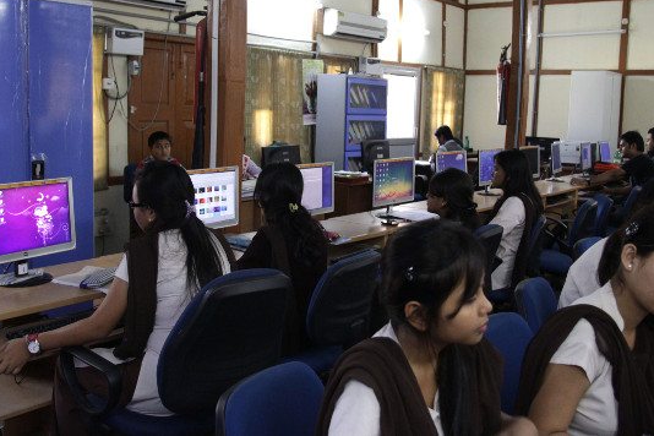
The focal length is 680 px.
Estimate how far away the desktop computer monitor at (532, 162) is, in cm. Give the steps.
Edge pixels: (523, 146), (539, 178)
Actual size ≈ 37.8 cm
Size in pixels = √((539 - 523)² + (178 - 146)²) = 36 px
Distance from the camera = focal length × actual size / size in pixels = 680 × 37.8 / 36 = 714.0 cm
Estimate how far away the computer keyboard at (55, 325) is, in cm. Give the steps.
Edge pixels: (5, 334), (93, 313)
Actual size ≈ 33.7 cm
Size in pixels = √((93 - 5)² + (334 - 313)²) = 90 px
Distance from the camera = focal length × actual size / size in pixels = 680 × 33.7 / 90 = 254.6 cm
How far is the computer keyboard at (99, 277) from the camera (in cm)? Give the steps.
Edge pixels: (80, 282), (114, 275)
Actual size ≈ 14.5 cm
Size in pixels = √((114 - 80)² + (282 - 275)²) = 35 px
Distance from the camera = focal length × actual size / size in pixels = 680 × 14.5 / 35 = 281.7 cm
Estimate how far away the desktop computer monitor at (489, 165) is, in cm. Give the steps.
Edge pixels: (491, 149), (479, 186)
Actual size ≈ 35.7 cm
Size in pixels = √((491 - 479)² + (186 - 149)²) = 39 px
Distance from the camera = focal length × actual size / size in pixels = 680 × 35.7 / 39 = 622.5 cm
